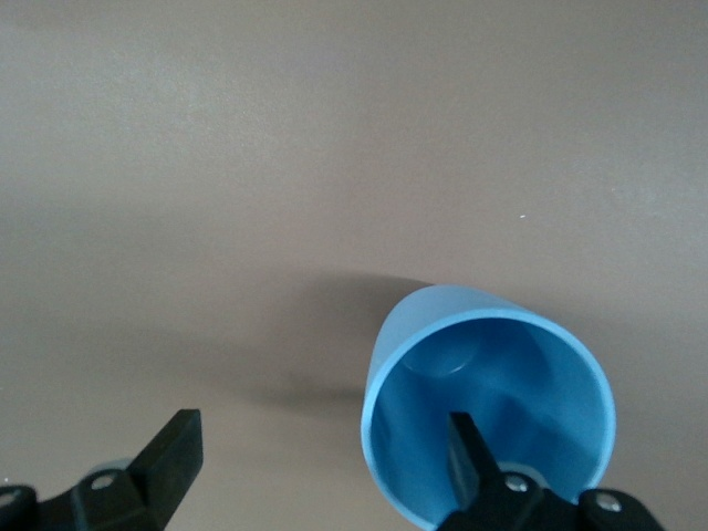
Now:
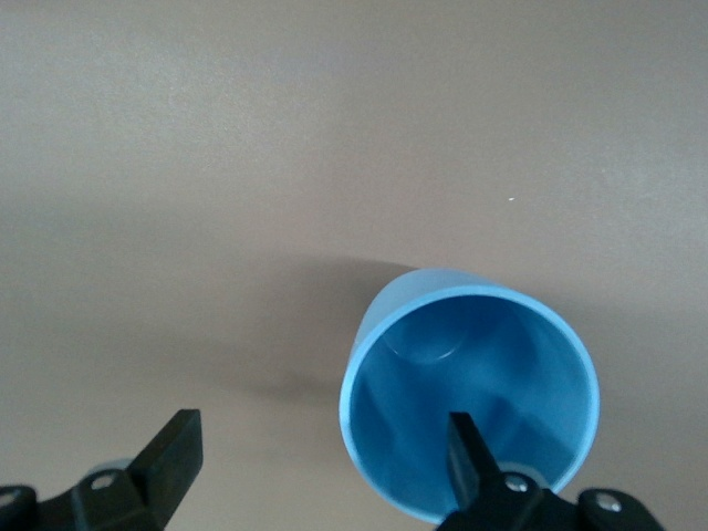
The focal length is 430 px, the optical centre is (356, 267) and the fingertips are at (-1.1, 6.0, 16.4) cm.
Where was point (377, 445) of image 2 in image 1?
[391, 455]
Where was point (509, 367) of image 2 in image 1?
[524, 380]
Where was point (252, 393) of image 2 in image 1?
[259, 396]
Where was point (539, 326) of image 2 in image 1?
[553, 345]
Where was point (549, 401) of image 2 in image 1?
[565, 413]
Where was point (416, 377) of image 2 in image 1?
[430, 391]
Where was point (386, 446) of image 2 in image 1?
[400, 457]
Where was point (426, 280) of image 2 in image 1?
[442, 301]
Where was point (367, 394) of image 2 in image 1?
[383, 407]
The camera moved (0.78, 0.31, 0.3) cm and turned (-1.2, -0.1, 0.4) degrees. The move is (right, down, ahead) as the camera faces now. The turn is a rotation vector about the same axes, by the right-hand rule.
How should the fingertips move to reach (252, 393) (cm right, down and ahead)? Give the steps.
Same point in image 1: (259, 396)
Lens distortion: small
Corrected for the turn = (259, 396) rotated by (1.2, 0.1, -0.4) degrees = (261, 387)
Parallax in x = 261 − 252 = 9 px, too small to triangulate
Estimated depth ≈ 24.2 cm
Right of the camera = (x − centre x) × depth / focal length = (252 − 356) × 24.2 / 430 = -5.9 cm
Down from the camera = (y − centre y) × depth / focal length = (393 − 267) × 24.2 / 430 = 7.1 cm
Offset = (right, down, depth) − fingertips = (-5.9, 7.1, 24.2) − (-1.1, 6.0, 16.4) = (-4.8, 1.1, 7.8) cm
Between the fingers? no
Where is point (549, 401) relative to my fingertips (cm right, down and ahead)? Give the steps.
Same point in image 1: (565, 413)
Lens distortion: small, but the point shifts too little to triangulate reliably
Estimated depth ≈ 15.2 cm
Right of the camera = (x − centre x) × depth / focal length = (549 − 356) × 15.2 / 430 = 6.8 cm
Down from the camera = (y − centre y) × depth / focal length = (401 − 267) × 15.2 / 430 = 4.7 cm
Offset = (right, down, depth) − fingertips = (6.8, 4.7, 15.2) − (-1.1, 6.0, 16.4) = (7.9, -1.3, -1.2) cm
Between the fingers? no
